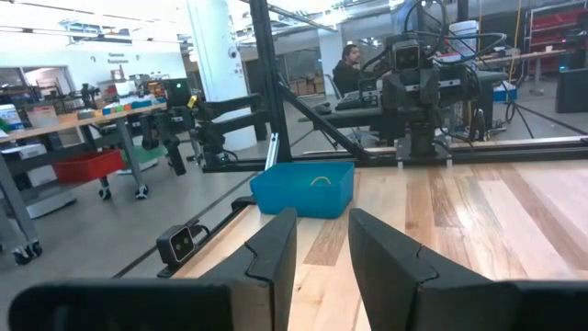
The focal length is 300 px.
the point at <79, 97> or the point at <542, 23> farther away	The point at <542, 23>
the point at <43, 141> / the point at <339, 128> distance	324 centimeters
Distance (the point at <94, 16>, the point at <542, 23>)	588 centimeters
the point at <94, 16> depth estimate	409 centimeters
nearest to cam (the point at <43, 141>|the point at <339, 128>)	The point at <339, 128>
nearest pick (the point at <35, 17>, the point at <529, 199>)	The point at <529, 199>
